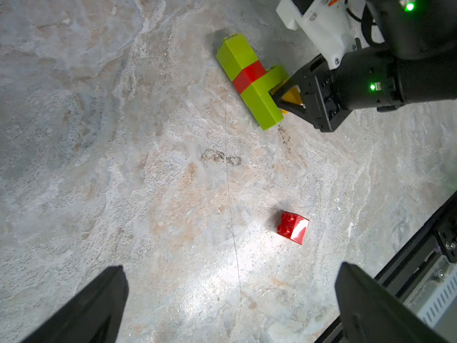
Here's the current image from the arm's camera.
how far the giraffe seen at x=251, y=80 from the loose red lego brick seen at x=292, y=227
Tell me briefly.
Looks like 0.184 meters.

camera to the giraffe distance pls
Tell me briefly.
The depth is 0.286 meters.

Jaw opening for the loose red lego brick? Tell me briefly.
Around 0.033 meters across.

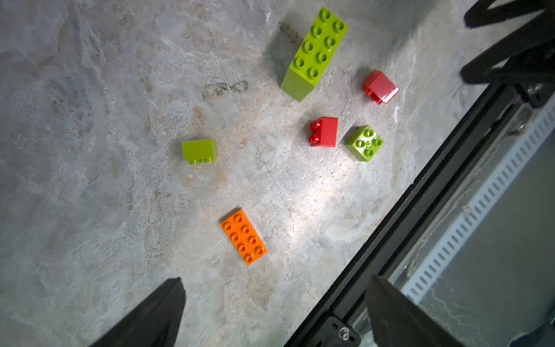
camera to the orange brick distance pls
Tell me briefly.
The depth is 0.248 meters.

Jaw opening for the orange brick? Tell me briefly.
Around 0.033 meters across.

